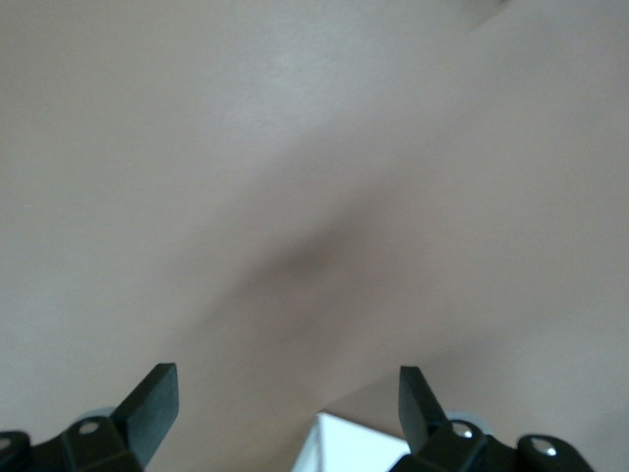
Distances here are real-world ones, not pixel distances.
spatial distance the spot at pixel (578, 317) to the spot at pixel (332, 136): 29.9 centimetres.
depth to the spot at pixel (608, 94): 31.8 centimetres.
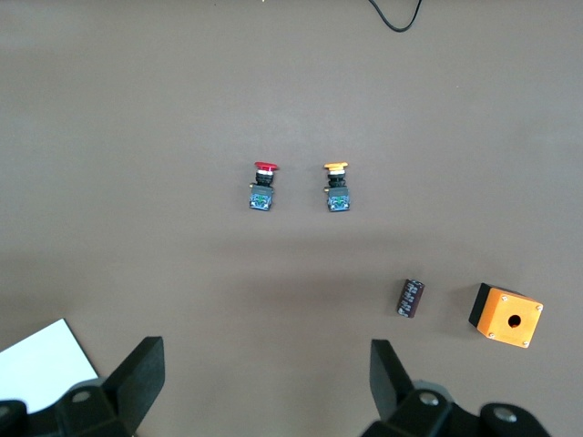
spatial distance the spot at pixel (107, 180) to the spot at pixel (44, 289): 23.8 centimetres.
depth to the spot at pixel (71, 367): 62.1 centimetres.
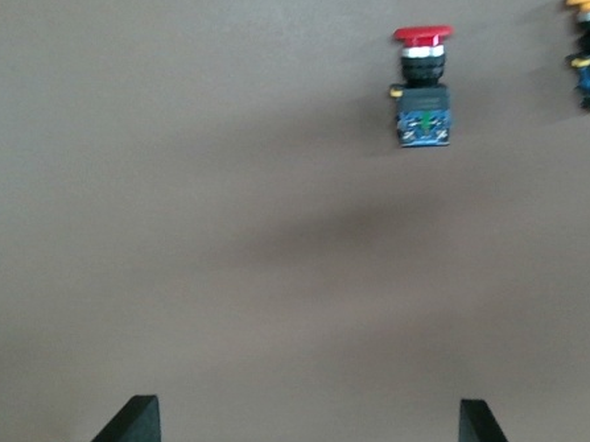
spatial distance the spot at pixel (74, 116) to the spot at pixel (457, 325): 33.6 centimetres.
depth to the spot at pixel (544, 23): 33.3 centimetres.
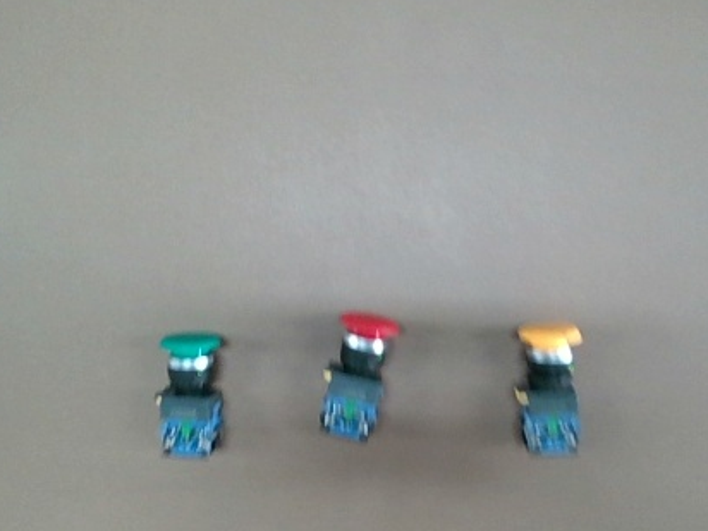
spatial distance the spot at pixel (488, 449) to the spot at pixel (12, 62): 40.9 centimetres.
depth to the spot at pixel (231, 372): 45.5 centimetres.
